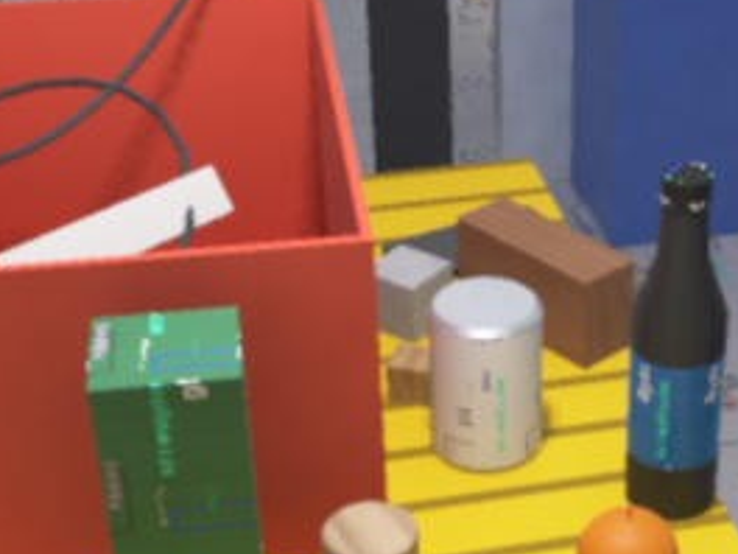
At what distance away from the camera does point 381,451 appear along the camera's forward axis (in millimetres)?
1047

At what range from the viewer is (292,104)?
4.467ft

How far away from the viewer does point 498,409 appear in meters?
1.124

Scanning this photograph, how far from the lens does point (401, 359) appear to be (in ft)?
4.005

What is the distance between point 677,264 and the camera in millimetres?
1020

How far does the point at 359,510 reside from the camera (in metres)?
0.990

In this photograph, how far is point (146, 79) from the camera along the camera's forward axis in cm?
134.1

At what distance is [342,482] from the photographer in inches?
41.56

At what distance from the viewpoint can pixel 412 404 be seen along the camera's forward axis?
4.013 feet
